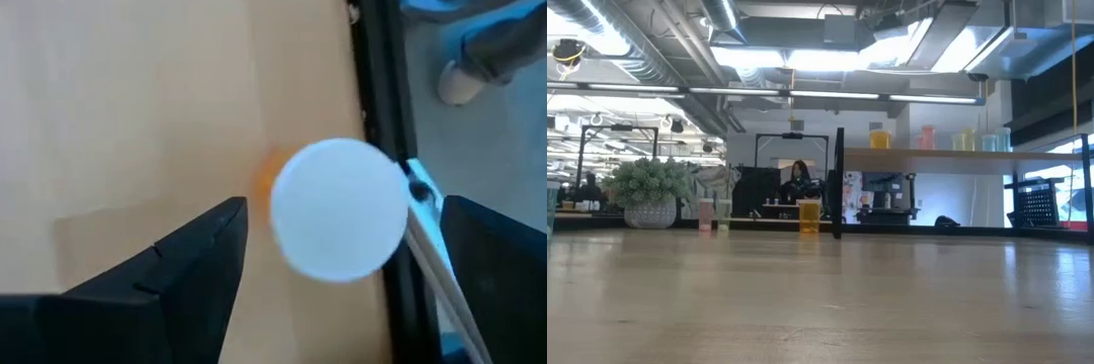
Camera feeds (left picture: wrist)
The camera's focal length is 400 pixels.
Operator: Jaw opening for the orange bottle at (336, 208)?
Robot: 4.3 cm.
Operator: Of the orange bottle at (336, 208) and the black frame rail at (380, 107), which has the smaller depth?
Robot: The orange bottle.
